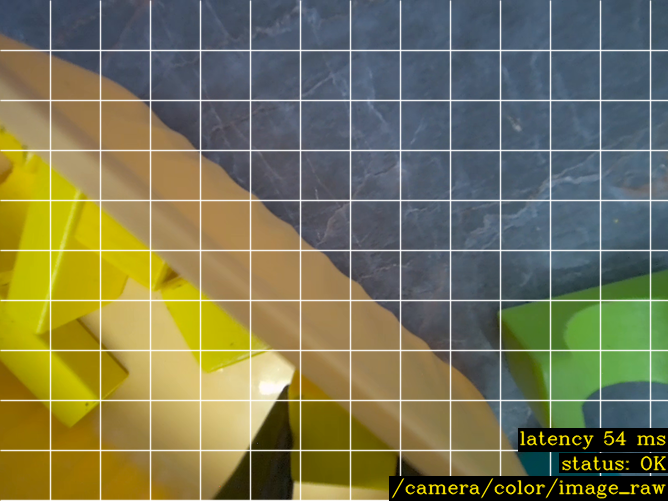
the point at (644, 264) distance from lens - 9.3 cm
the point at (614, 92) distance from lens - 8.1 cm
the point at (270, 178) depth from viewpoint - 10.5 cm
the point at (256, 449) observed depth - 7.2 cm
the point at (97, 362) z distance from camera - 12.8 cm
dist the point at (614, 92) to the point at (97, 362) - 21.4 cm
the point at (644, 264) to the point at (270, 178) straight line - 13.2 cm
